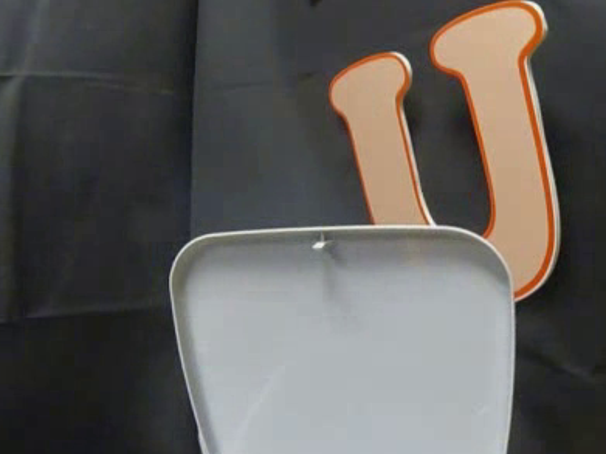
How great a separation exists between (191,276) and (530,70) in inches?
13.56

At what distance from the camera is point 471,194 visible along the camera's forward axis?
18.10 inches

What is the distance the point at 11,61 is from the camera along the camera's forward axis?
29.82 inches

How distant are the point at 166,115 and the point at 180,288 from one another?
0.68m

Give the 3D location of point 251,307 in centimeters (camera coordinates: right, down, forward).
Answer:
(-2.9, 5.0, 27.4)

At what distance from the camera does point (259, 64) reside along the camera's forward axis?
29.44 inches

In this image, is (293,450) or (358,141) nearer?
(293,450)

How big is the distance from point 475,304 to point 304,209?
45.3 centimetres

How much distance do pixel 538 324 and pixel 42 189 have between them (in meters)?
0.78

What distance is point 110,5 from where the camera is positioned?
0.82 meters

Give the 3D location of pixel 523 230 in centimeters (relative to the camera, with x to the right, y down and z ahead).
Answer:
(19.2, 0.1, 40.8)

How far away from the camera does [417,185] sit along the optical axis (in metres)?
0.52

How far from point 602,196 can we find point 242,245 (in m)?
0.29

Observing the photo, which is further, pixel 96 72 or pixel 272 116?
pixel 96 72

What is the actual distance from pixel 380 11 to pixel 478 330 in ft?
1.54

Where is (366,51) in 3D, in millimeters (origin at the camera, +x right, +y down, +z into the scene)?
(70, -239, 563)

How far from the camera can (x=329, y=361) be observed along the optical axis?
0.873ft

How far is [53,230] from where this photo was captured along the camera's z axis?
78.9cm

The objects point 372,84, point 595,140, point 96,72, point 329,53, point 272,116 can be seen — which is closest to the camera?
point 595,140

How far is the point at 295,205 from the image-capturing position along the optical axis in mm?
693

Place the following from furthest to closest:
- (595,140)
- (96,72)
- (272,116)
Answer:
(96,72) → (272,116) → (595,140)

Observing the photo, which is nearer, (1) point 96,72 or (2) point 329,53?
(2) point 329,53

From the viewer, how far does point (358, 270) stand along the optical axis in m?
0.25
